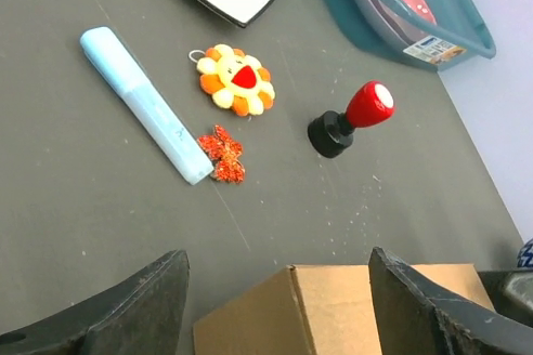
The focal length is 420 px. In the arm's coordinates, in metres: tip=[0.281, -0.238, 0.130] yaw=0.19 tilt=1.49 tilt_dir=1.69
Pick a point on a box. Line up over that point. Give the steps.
Box: at (301, 331)
Where the gripper would land: (143, 337)
Offset right in the picture ≈ 0.035 m
Offset up in the picture ≈ -0.012 m
Picture right, in the arm's axes = (cos(yaw), sin(yaw)) = (cos(0.19), sin(0.19)) = (0.982, 0.189)
Picture up, in the arm's axes = (-sin(yaw), cos(yaw)) = (-0.189, 0.982)
Move = offset right * picture right + offset up * picture up = 0.035 * (0.982, 0.189) + (-0.012) * (-0.189, 0.982) = (0.037, -0.005) m
Goal = tip + move = (0.281, -0.238) + (0.037, -0.005) = (0.318, -0.243) m
Distance to move = sqrt(0.037^2 + (-0.005)^2) = 0.037 m
Lined up before moving (within 0.02 m)? 0.037 >= 0.02, so no
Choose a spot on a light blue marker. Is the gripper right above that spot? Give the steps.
Light blue marker: at (106, 52)
Where the gripper would land: (143, 337)
Offset right in the picture ≈ -0.067 m
Offset up in the picture ≈ 0.162 m
Picture right, in the arm's axes = (cos(yaw), sin(yaw)) = (cos(0.19), sin(0.19)) = (0.982, 0.189)
Picture up, in the arm's axes = (-sin(yaw), cos(yaw)) = (-0.189, 0.982)
Move = offset right * picture right + offset up * picture up = -0.067 * (0.982, 0.189) + 0.162 * (-0.189, 0.982) = (-0.096, 0.146) m
Goal = tip + move = (0.281, -0.238) + (-0.096, 0.146) = (0.185, -0.092) m
Distance to move = sqrt((-0.096)^2 + 0.146^2) = 0.175 m
Lined up (within 0.02 m)? 0.175 >= 0.02, so no
